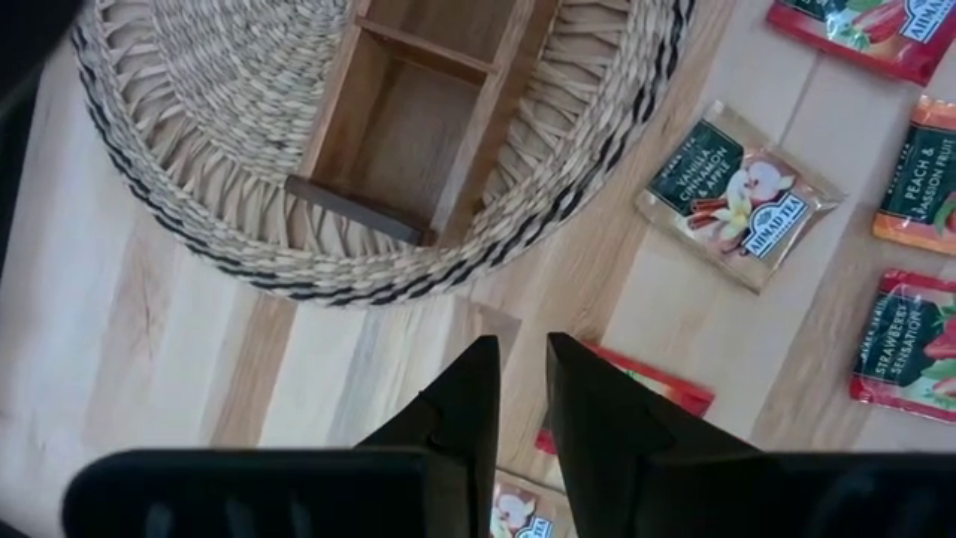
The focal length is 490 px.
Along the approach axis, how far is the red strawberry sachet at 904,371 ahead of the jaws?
4.1 in
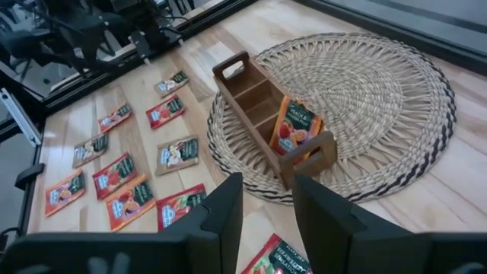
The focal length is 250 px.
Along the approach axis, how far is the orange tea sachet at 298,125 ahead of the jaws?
7.9 in
